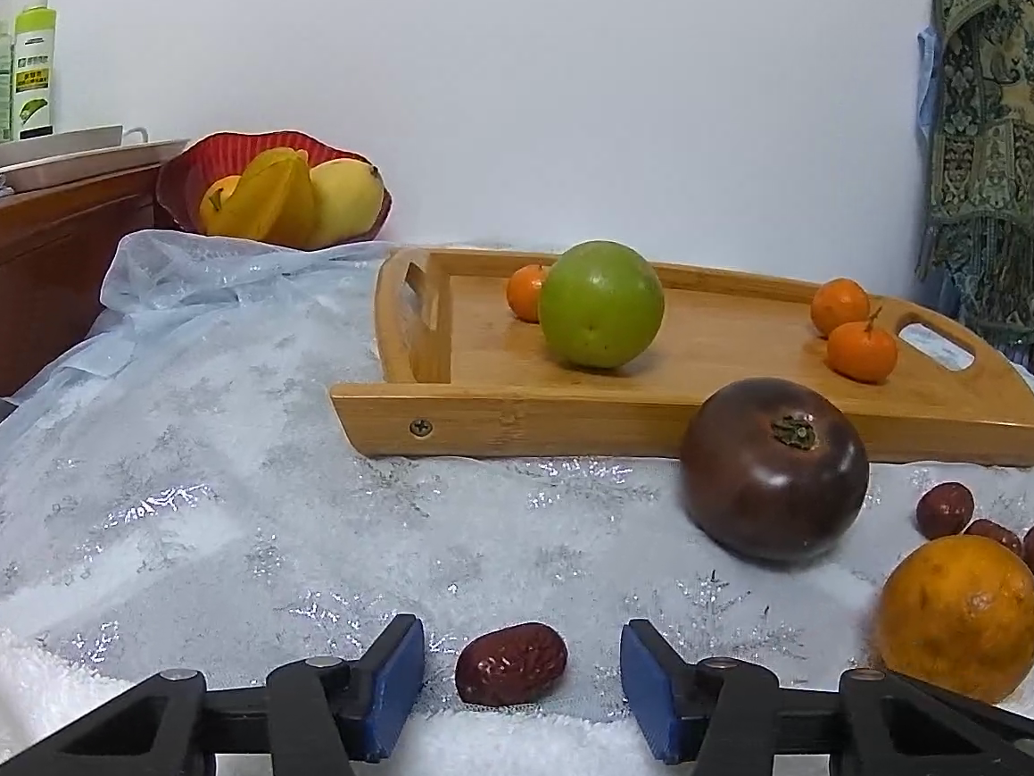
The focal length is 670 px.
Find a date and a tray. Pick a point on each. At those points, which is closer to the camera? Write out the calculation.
Date: at (510, 675), depth: about 15.0 cm
Tray: at (530, 422), depth: about 23.9 cm
Compare the depths: 15.0 < 23.9
Closer to the camera: date
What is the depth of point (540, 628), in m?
0.162
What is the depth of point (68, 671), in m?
0.131
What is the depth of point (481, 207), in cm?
71.8
